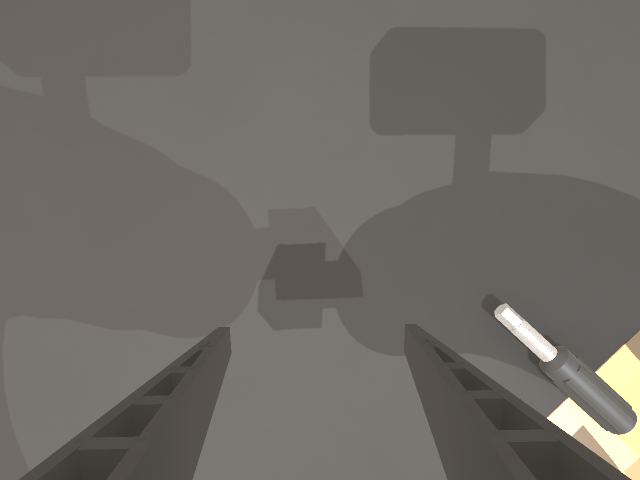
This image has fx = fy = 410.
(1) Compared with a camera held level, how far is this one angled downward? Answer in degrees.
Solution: 85
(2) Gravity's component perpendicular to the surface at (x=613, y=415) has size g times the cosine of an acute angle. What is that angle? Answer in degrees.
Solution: 8
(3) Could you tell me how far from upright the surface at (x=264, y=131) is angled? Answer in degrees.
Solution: 90
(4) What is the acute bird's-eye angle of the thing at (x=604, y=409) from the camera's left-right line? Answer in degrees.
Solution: 42
